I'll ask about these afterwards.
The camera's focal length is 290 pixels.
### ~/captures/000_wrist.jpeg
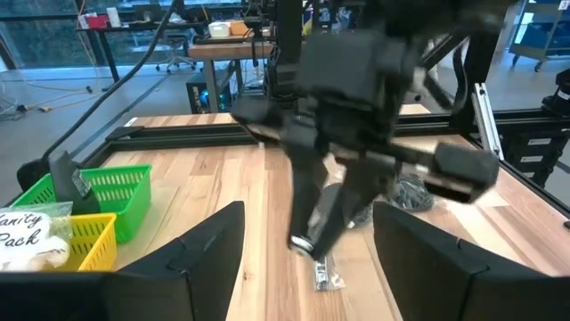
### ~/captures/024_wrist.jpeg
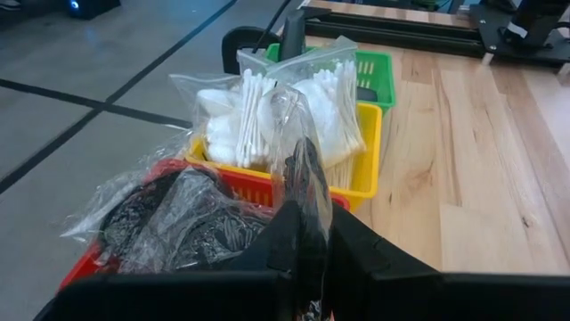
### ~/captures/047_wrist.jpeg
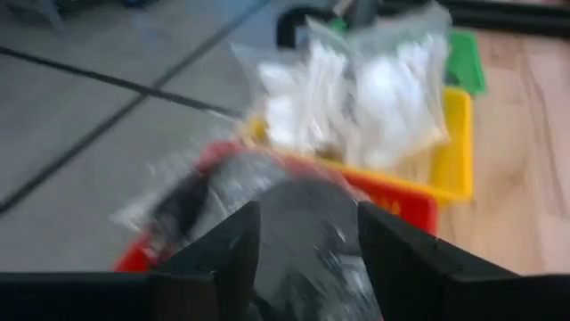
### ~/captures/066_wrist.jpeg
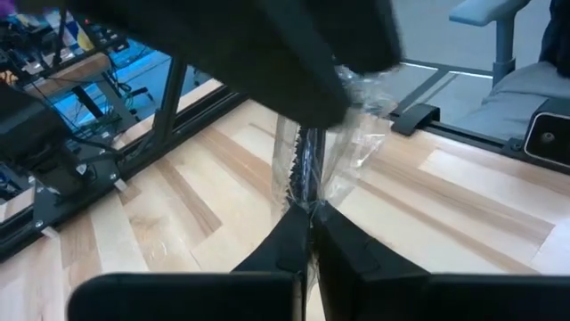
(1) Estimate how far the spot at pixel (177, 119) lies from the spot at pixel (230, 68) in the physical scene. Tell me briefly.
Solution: Just about 0.47 m.
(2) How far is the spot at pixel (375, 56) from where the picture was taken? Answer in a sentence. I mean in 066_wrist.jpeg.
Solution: I'd say 0.09 m.
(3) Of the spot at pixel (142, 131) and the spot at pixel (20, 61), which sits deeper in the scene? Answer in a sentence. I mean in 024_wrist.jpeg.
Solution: The more distant is the spot at pixel (20, 61).
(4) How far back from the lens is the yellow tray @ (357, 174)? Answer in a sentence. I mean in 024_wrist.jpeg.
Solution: It's roughly 0.26 m from the lens.
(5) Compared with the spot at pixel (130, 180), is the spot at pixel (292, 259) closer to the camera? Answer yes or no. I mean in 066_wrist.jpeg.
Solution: Yes
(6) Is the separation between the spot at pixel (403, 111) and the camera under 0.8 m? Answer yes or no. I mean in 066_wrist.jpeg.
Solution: Yes
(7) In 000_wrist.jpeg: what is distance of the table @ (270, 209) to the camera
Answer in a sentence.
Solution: It's 0.42 m away.
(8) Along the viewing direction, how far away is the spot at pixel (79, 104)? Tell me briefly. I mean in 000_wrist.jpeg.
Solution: Maybe 3.53 m.
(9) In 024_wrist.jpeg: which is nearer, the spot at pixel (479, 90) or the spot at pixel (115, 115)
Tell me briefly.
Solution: Closer: the spot at pixel (479, 90)
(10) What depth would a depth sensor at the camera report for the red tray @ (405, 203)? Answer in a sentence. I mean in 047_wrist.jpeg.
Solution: It's roughly 0.18 m from the lens.
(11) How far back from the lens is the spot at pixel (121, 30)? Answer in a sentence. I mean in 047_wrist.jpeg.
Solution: The depth is 2.51 m.
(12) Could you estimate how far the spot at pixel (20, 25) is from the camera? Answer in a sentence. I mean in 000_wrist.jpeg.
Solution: I'd say 4.04 m.
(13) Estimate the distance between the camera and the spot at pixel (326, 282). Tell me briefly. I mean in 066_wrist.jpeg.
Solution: Around 0.08 m.
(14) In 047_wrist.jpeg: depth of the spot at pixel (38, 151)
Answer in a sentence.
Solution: I'd estimate 1.56 m.
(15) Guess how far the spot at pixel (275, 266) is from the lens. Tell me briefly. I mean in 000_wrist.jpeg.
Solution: Somewhere near 0.33 m.
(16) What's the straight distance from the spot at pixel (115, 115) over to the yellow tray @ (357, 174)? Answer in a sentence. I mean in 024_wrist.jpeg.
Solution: They're about 1.84 m apart.
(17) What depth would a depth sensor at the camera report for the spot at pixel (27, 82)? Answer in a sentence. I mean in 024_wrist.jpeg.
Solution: The camera is 1.96 m from the spot at pixel (27, 82).
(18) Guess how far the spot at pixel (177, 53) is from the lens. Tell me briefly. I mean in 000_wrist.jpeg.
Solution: Close to 4.30 m.
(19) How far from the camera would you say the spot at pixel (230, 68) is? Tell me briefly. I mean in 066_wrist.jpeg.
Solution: 0.07 m, roughly.
